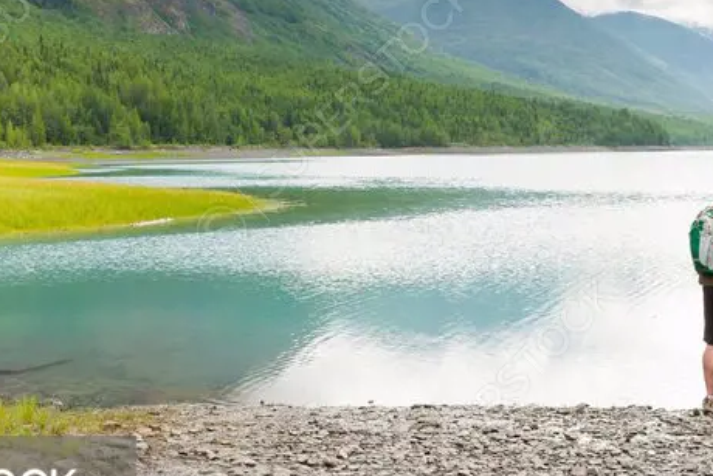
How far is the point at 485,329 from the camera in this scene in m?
32.9

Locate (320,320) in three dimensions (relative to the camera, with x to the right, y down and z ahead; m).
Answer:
(-1.20, 2.90, 34.37)

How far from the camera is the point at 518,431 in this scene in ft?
54.4

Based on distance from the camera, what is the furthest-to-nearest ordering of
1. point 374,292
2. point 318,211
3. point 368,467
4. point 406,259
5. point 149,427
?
point 318,211 → point 406,259 → point 374,292 → point 149,427 → point 368,467

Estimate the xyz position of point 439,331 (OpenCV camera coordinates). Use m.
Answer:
(2.94, 3.21, 32.75)

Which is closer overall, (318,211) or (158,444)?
(158,444)

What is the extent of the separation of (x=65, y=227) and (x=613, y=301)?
39.5 metres

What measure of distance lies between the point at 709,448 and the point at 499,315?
68.6 ft

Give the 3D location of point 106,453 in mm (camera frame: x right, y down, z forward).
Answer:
(-3786, 3283, 15424)

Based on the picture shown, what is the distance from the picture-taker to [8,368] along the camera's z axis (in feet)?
88.2

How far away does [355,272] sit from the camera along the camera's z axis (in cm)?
4564

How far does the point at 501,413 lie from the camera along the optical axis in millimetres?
19126

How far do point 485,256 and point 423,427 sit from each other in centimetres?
3407

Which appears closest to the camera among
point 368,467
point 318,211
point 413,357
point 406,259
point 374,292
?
point 368,467

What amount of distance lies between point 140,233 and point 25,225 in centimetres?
761

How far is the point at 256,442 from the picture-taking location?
16467 mm

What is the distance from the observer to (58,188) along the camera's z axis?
256 ft

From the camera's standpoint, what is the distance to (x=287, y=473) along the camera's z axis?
14146 millimetres

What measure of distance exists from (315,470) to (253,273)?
31236 mm

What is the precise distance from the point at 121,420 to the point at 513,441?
7.49m

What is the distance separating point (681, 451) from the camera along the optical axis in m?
14.5

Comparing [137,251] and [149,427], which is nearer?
[149,427]
